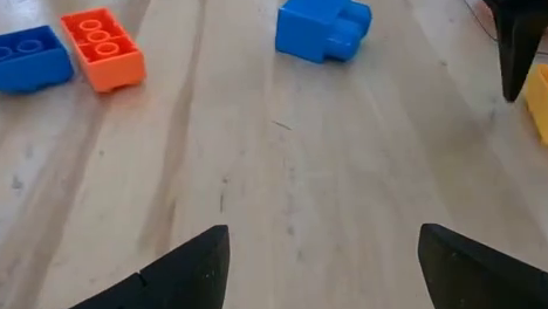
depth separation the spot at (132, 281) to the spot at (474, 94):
202 millimetres
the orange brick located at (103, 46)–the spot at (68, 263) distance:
139 millimetres
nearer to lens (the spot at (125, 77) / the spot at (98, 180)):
the spot at (98, 180)
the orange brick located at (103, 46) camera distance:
239 millimetres
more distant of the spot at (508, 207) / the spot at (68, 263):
the spot at (508, 207)
